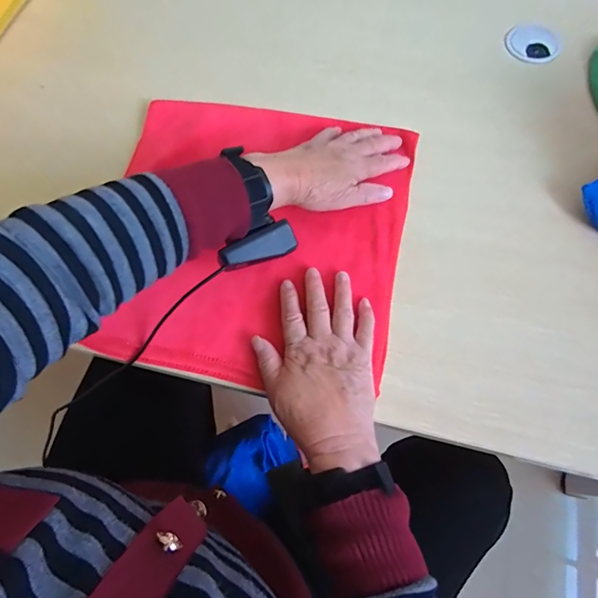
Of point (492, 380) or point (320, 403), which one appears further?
point (492, 380)

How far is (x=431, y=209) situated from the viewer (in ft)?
1.47

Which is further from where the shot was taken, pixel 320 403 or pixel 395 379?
pixel 395 379

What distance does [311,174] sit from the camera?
0.39 metres

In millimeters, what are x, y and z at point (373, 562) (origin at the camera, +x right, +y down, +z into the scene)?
(48, 172, 273)

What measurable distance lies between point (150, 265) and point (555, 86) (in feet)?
1.75

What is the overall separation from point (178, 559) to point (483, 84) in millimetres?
598

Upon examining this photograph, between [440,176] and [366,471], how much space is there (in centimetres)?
32.3

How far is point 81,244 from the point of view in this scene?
0.868ft

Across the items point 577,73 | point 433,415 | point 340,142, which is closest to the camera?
point 433,415

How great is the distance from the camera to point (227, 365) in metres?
0.39

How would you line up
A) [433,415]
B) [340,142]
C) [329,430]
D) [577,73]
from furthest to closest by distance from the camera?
[577,73] > [340,142] > [433,415] > [329,430]

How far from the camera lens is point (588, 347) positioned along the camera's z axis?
0.39m

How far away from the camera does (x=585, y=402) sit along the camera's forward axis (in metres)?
0.37

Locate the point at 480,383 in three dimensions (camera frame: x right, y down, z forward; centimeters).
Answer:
(16.5, 7.7, 38.1)

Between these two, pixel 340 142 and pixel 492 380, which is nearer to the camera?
pixel 492 380

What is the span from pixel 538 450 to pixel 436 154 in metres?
0.32

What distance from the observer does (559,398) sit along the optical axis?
37.5 centimetres

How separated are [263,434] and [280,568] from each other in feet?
0.61

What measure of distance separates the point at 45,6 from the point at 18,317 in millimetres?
657

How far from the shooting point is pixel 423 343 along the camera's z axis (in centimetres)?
39.7

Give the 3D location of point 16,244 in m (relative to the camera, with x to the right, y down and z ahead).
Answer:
(-0.164, -0.032, 0.243)

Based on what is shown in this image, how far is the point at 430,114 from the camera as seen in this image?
0.50m
